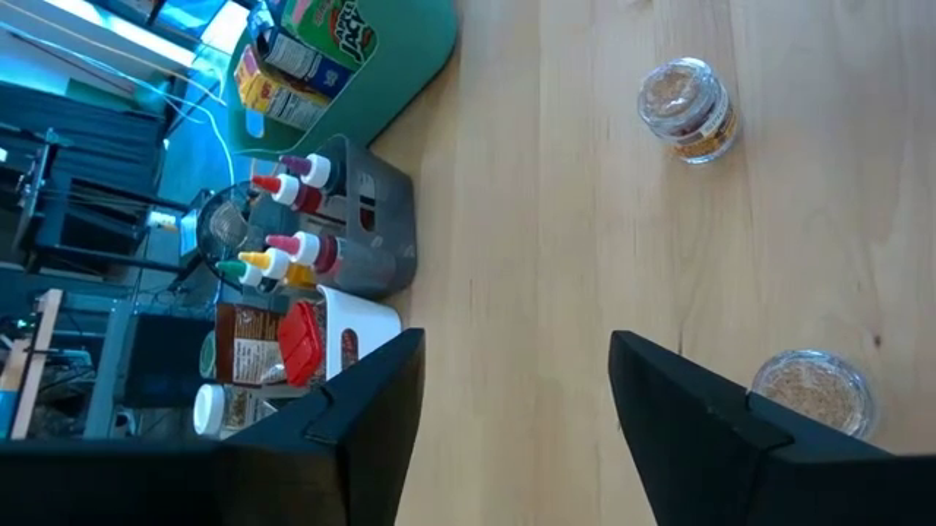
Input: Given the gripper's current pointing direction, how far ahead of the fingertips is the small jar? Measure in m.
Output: 0.054 m
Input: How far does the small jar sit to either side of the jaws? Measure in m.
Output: 0.118 m right
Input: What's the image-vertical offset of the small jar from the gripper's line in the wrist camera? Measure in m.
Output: 0.047 m down
